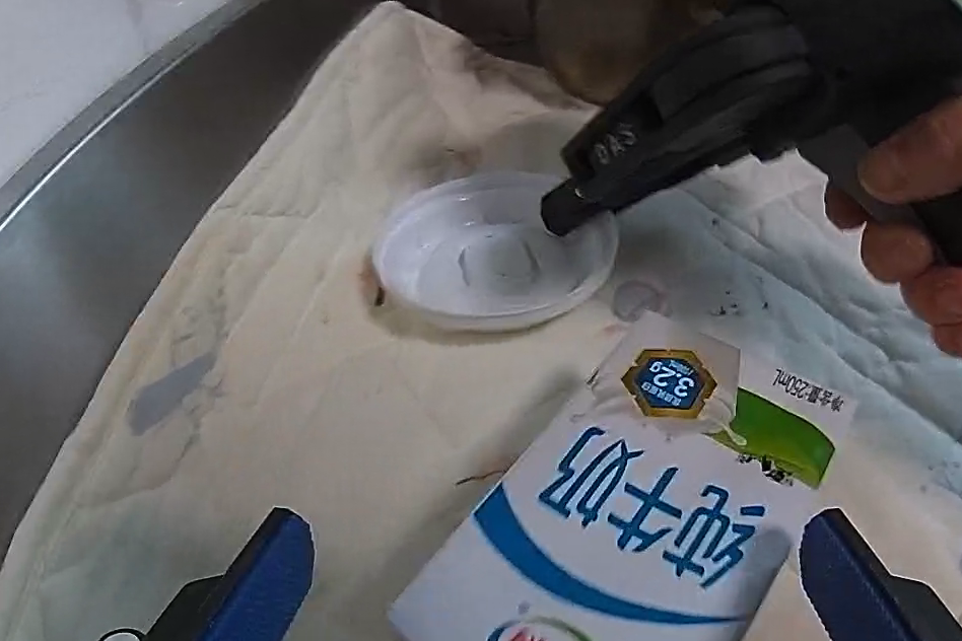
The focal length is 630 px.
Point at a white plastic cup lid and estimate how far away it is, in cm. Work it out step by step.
Location: (495, 258)
Endpoints: (371, 251), (617, 251)
Size in the image = 617 - 371 = 246 px
Physical size ~ 9.6 cm
Distance from the camera = focal length * physical size / size in the image = 630 * 9.6 / 246 = 24.6 cm
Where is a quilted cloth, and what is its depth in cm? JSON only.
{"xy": [246, 417], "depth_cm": 19.7}
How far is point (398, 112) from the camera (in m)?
0.317
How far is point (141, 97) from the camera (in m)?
0.160
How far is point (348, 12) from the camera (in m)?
0.302
